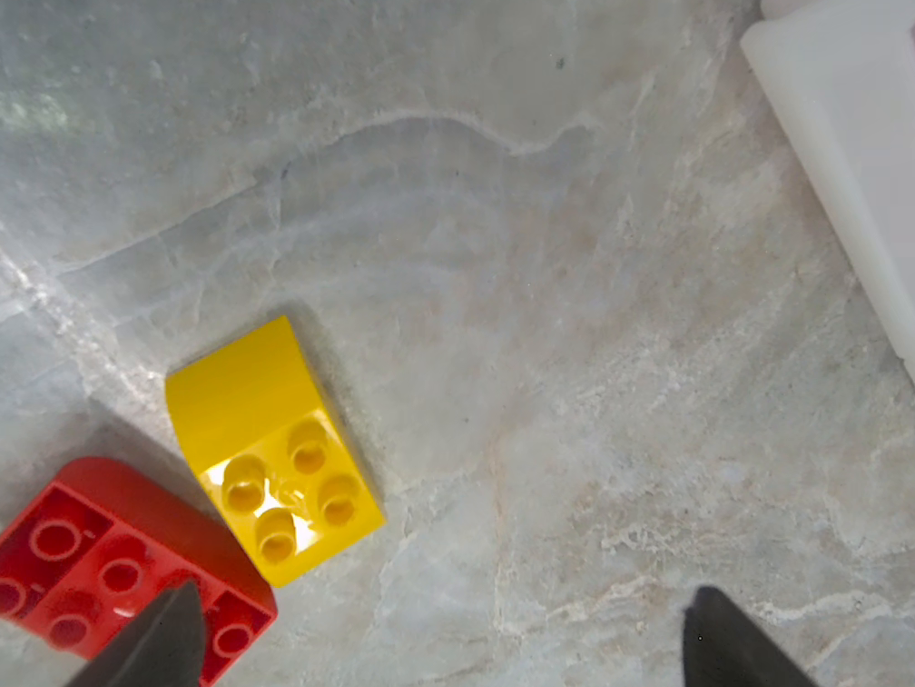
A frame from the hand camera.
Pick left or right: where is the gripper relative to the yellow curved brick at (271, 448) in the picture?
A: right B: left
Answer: A
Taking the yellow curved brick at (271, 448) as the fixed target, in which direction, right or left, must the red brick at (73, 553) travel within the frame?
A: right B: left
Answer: A
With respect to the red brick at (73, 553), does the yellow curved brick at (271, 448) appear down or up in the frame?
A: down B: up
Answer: B
